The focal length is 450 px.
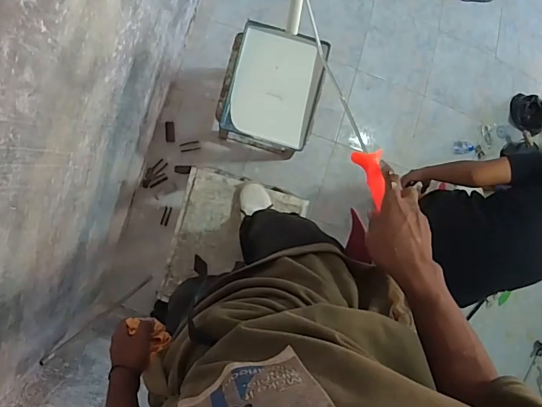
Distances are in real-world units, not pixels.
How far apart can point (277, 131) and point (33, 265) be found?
2.733 ft

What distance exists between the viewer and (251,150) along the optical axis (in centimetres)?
210.5

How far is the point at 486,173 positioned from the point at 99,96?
1.111 m

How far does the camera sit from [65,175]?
1097mm

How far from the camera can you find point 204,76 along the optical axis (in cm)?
207.3

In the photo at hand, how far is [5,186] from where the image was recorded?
780 millimetres

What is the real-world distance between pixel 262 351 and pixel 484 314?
2371 millimetres

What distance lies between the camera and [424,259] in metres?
0.491

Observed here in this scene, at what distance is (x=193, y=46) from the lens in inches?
78.97

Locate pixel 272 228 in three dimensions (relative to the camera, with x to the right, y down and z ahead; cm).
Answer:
(0.2, 4.6, 81.7)

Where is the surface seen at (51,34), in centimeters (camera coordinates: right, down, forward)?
(-42.3, -33.5, 75.2)

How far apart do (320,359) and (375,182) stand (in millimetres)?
300

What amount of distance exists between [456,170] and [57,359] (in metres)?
1.462

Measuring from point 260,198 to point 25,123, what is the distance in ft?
2.420

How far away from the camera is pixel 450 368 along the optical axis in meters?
0.420

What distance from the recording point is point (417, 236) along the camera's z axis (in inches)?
19.99

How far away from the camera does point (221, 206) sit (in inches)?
53.82

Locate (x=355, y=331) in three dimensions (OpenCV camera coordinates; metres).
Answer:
(0.087, 0.126, 0.425)
